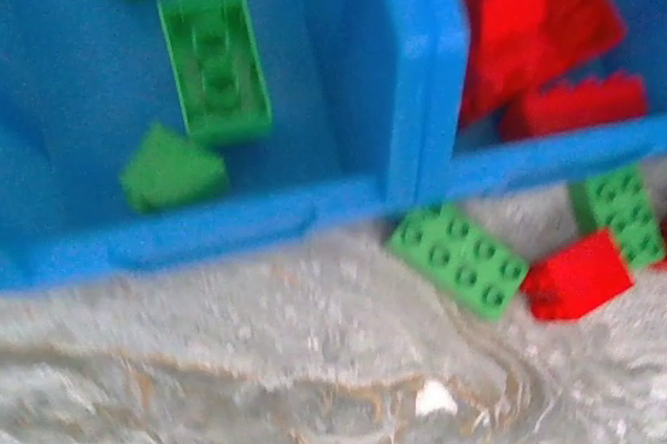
[INFO] nearest to cam (the green brick at (224, 97)|the green lego at (439, 241)): The green brick
[INFO] the green lego at (439, 241) grasp width: 3.3 centimeters
[INFO] the green lego at (439, 241) estimated length: 6.3 centimeters
